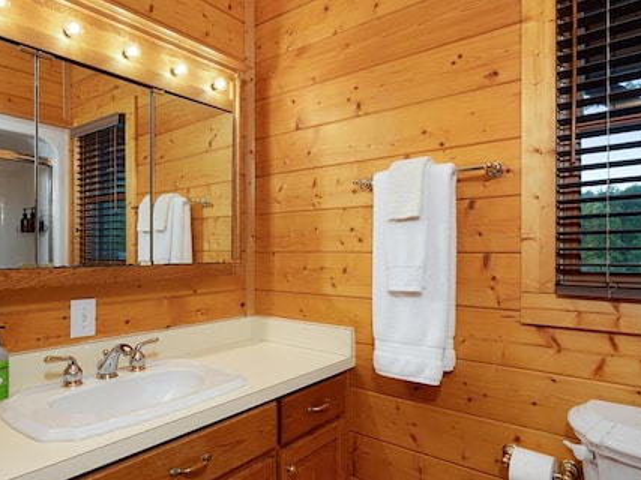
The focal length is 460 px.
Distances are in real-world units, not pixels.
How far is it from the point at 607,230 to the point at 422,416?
2.74ft

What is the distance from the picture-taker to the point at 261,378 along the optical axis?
1.41 m

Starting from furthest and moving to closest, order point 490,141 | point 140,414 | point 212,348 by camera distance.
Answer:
1. point 212,348
2. point 490,141
3. point 140,414

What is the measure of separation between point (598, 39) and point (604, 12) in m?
0.07

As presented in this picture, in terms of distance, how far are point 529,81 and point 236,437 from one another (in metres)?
1.33

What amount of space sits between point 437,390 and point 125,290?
3.72 ft

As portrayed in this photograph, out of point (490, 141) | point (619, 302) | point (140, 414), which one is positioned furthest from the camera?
point (490, 141)

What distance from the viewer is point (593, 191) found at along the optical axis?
1332mm

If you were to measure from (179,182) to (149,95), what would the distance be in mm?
319

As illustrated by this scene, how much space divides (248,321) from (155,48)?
1138 mm

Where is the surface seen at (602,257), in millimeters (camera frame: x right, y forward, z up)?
(800, 1311, -51)

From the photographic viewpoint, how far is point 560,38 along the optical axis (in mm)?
1371

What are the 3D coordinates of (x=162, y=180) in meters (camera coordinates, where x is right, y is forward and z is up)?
(-0.57, 1.65, 0.21)

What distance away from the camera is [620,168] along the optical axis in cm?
128

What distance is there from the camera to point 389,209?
4.97 feet

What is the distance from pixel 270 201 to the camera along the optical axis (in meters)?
2.02

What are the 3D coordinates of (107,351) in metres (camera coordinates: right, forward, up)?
(-0.69, 1.44, -0.36)

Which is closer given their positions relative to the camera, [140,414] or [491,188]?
[140,414]

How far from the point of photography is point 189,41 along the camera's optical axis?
1.74 meters

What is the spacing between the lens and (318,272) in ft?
6.10

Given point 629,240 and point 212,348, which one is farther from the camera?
point 212,348

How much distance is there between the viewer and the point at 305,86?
192 cm

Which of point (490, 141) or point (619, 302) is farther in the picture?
point (490, 141)
